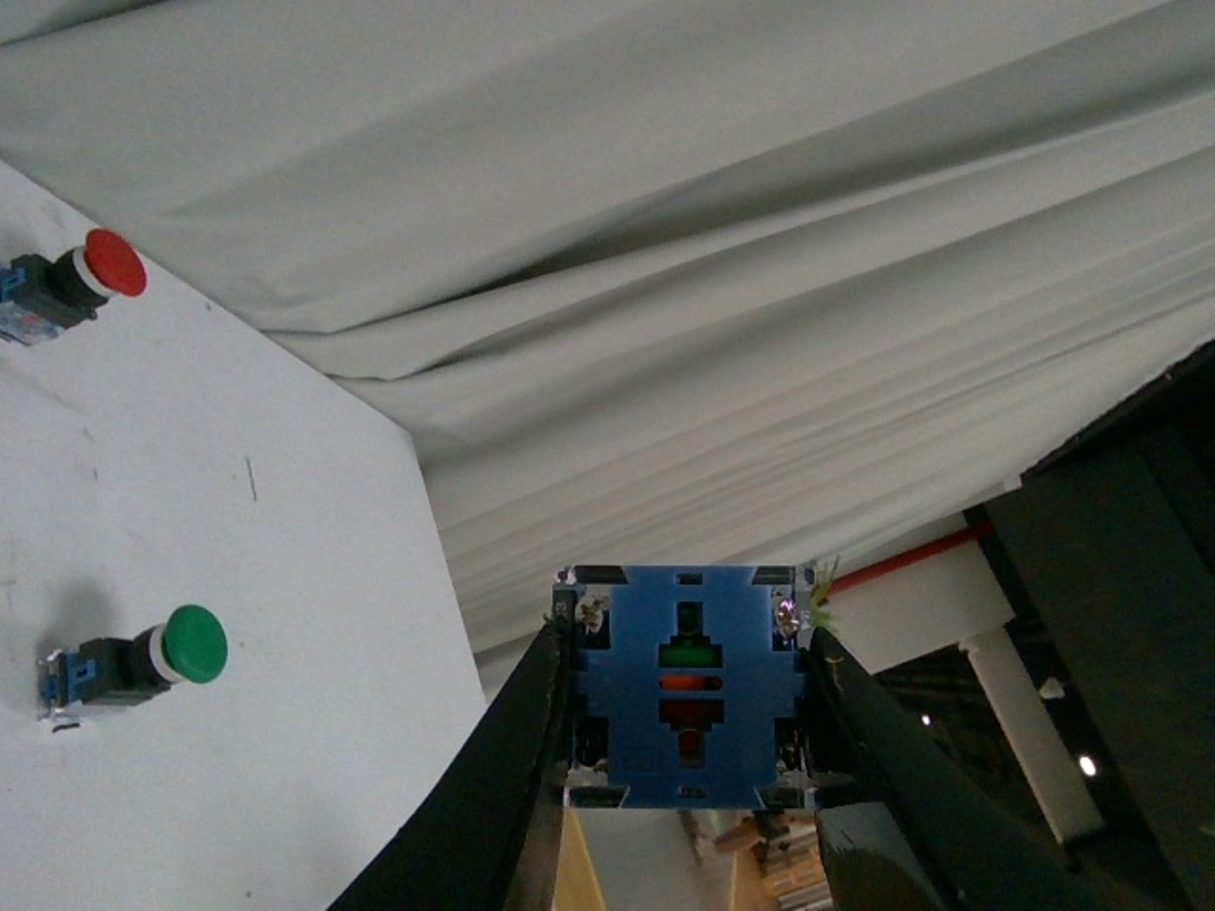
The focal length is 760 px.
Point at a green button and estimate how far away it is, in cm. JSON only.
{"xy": [196, 644], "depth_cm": 35.3}
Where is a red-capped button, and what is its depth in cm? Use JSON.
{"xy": [111, 257], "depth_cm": 40.1}
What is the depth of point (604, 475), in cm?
108.3
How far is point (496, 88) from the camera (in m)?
0.491
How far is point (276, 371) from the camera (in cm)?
67.0
